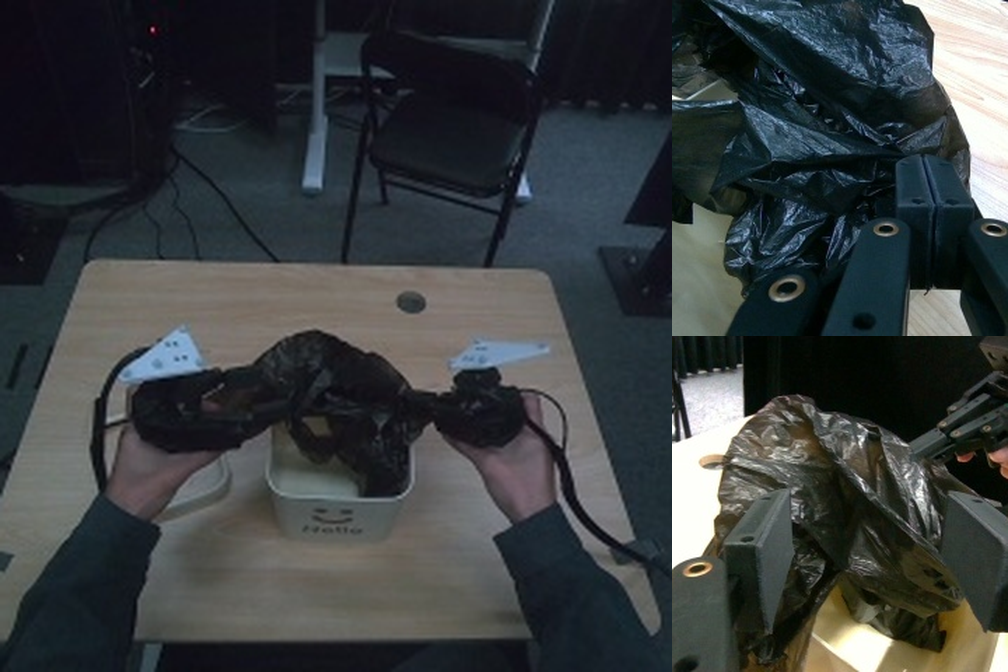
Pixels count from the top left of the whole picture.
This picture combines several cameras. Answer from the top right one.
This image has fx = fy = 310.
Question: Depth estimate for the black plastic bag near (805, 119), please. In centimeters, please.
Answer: Depth: 13.8 centimeters.

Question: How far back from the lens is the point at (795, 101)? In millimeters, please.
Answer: 150 millimeters.

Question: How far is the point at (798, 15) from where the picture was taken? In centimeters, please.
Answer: About 14.2 centimeters from the camera.

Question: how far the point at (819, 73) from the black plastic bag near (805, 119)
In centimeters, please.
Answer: I'd say 2.2 centimeters.

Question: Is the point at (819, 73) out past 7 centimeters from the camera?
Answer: Yes

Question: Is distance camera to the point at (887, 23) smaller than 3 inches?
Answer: No

